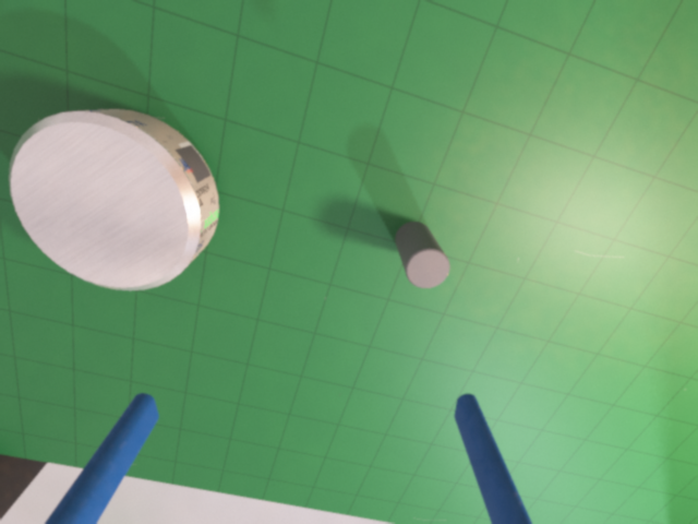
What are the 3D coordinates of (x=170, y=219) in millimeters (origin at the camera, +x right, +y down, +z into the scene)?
(-82, -19, 164)

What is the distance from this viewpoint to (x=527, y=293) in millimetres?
222

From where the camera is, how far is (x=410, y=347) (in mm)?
238

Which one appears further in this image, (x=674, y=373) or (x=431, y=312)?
(x=674, y=373)

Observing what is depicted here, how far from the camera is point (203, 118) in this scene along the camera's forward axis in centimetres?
17.9

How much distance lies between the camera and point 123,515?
181.8 centimetres

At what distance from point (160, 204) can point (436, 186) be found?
13.7 cm

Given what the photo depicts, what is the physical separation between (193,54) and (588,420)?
1.138 feet

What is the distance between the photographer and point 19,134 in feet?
0.594

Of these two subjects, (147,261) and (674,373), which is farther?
(674,373)

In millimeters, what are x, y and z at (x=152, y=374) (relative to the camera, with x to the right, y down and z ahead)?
(-136, 78, 246)

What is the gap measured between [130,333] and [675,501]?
460mm

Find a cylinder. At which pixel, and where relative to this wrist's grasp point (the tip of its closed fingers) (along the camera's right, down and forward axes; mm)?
(421, 255), offset (48, -51, 46)

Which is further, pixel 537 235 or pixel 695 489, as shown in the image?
pixel 695 489

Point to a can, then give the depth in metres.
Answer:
(113, 197), 0.159 metres

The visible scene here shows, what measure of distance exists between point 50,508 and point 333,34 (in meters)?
2.573

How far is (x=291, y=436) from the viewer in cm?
27.2

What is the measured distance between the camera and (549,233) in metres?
0.205

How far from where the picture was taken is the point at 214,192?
0.185 metres
